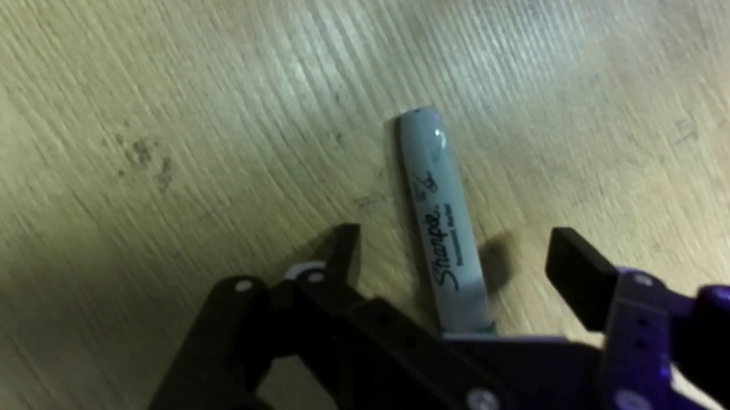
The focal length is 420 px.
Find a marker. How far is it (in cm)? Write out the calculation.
Pixel: (429, 160)
Endpoints: (419, 227), (469, 216)
Span in the image = √((469 − 419)² + (227 − 216)²) = 51 px
Physical span ≈ 2.0 cm
Depth = focal length × physical span / span in the image = 420 × 2.0 / 51 = 16.5 cm
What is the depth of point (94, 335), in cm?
14.9
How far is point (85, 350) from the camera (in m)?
0.148
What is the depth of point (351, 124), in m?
0.167
